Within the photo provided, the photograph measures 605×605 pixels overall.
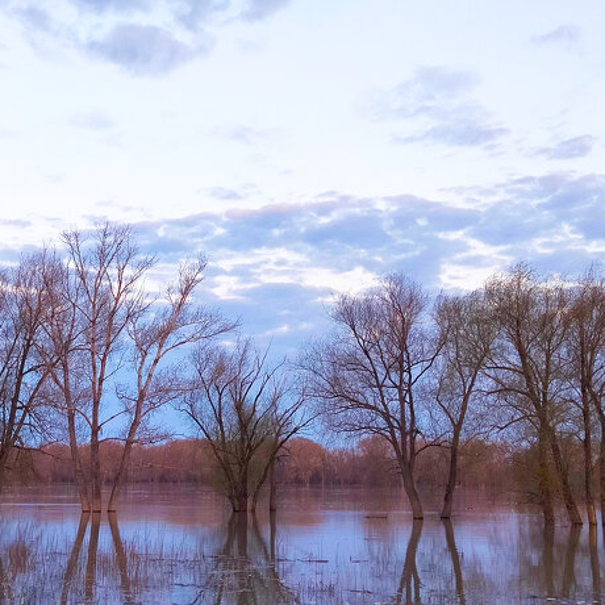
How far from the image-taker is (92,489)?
131 feet

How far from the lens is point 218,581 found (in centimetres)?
1835

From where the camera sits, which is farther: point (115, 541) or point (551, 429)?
point (551, 429)

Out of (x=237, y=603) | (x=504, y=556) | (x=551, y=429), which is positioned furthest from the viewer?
(x=551, y=429)

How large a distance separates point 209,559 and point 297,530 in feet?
38.2

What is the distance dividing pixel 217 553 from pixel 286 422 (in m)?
23.3

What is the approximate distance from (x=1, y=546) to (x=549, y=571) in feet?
44.1

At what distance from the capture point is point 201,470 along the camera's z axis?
54.0 metres

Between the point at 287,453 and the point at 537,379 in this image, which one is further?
the point at 287,453

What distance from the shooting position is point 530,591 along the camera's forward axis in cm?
1786

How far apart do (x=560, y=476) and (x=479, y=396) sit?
14.9 ft

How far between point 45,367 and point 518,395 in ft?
63.9

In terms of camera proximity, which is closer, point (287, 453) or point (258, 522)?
point (258, 522)

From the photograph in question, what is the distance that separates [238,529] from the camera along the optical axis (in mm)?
34999

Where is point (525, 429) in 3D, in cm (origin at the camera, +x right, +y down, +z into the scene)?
(868, 496, 3866)

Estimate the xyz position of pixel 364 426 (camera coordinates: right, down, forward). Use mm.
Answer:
(2541, 5122, 40232)

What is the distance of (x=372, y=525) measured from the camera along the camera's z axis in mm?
36357

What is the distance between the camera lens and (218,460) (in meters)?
47.3

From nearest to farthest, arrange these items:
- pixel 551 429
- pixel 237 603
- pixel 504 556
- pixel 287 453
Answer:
1. pixel 237 603
2. pixel 504 556
3. pixel 551 429
4. pixel 287 453

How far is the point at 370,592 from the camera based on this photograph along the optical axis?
17080 mm

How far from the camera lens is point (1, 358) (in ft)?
135

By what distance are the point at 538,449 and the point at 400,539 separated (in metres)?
10.5

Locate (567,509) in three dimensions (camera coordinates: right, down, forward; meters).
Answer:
(9.90, 7.76, 37.33)
